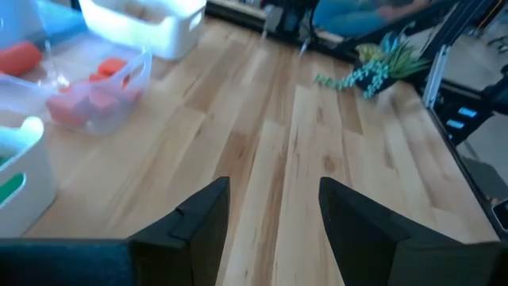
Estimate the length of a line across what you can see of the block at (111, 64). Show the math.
Physical size ≈ 3.6 cm
Opposite edges: (99, 73), (120, 59)
Size in pixels = sqrt((120 - 99)^2 + (73 - 59)^2) = 25 px
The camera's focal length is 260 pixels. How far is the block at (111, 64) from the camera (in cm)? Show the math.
Depth = focal length * physical size / size in pixels = 260 * 3.6 / 25 = 37.4 cm
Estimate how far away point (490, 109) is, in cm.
67.3
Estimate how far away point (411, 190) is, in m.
0.378
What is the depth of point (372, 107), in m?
0.529
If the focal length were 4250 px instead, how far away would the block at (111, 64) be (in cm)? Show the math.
Depth = focal length * physical size / size in pixels = 4250 * 3.6 / 25 = 612.0 cm
